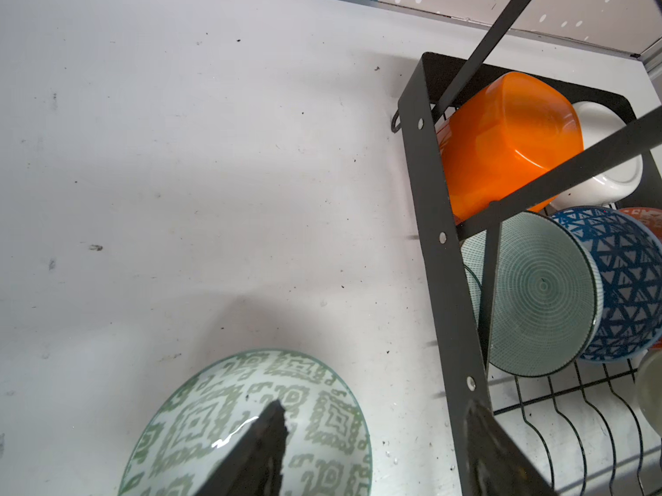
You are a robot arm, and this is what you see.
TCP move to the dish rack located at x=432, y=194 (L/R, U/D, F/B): Right 0.05 m, up 0.02 m, forward 0.16 m.
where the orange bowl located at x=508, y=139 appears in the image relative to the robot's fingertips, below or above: Above.
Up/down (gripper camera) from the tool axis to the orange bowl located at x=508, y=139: Up.
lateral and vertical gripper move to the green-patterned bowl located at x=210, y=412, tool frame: Left 0.10 m, down 0.08 m.
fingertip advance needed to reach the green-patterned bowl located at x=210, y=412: 0.06 m.
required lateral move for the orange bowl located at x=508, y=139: Right.
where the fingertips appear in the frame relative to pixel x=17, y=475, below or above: Above.
